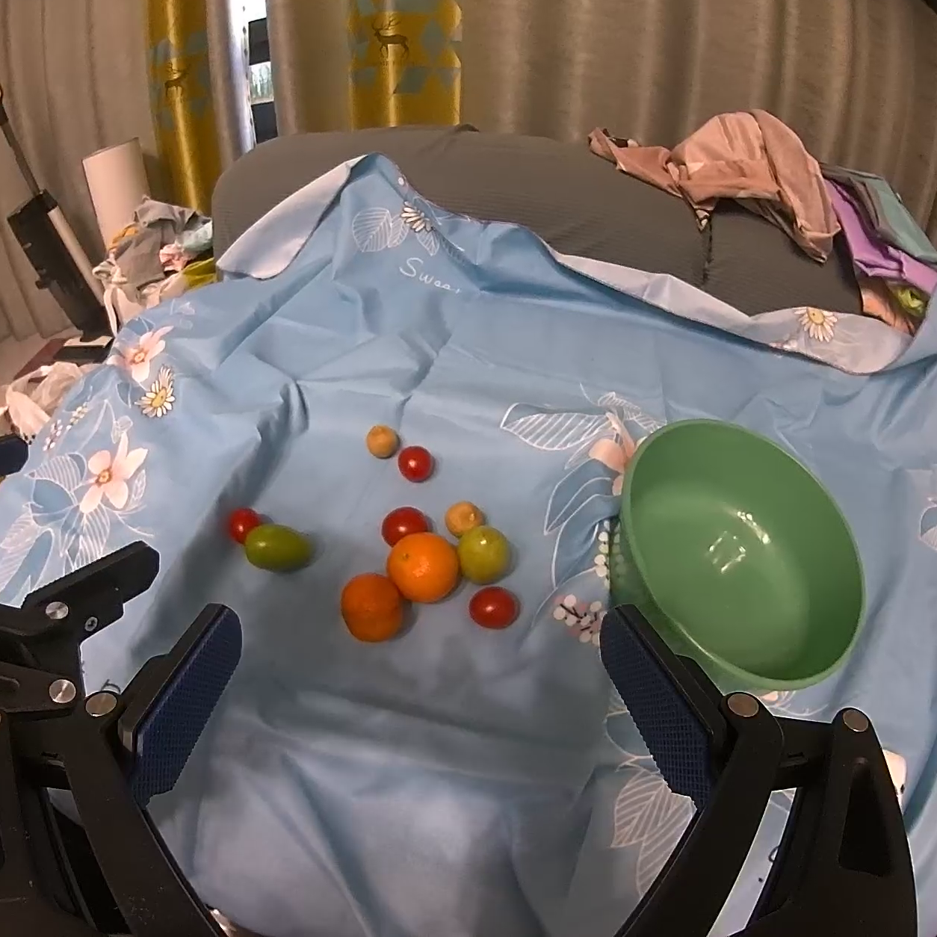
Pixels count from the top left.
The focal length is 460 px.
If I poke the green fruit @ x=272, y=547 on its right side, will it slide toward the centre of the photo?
no

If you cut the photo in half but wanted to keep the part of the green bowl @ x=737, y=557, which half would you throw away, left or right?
left

